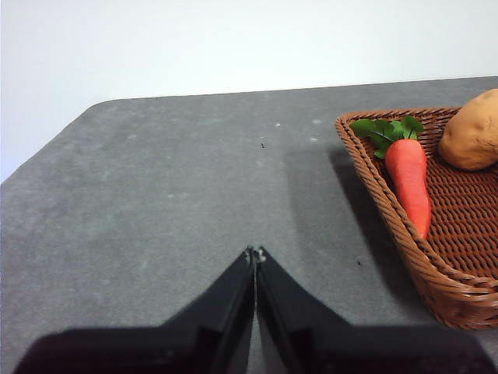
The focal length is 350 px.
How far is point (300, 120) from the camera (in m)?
0.584
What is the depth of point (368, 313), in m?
0.255
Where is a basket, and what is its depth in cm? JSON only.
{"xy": [443, 270], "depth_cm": 20.1}
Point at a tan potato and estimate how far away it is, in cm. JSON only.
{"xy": [468, 147], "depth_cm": 37.0}
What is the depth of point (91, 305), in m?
0.273
